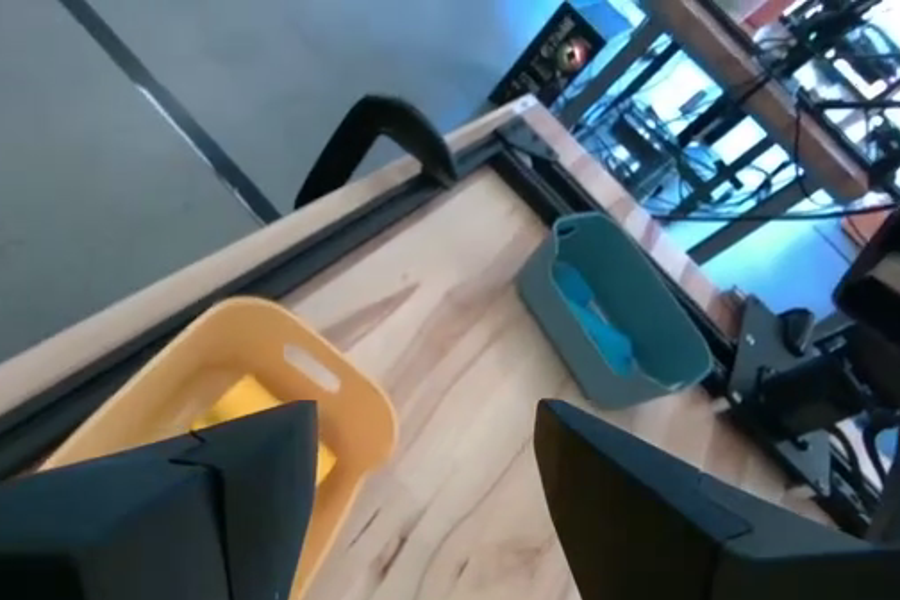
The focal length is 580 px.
From the viewpoint of this photo, the orange tray at pixel <333, 386> is 11.2 inches away.
Measured sideways from the fingers, the position of the orange tray at pixel <333, 386> is 1.2 inches to the left.
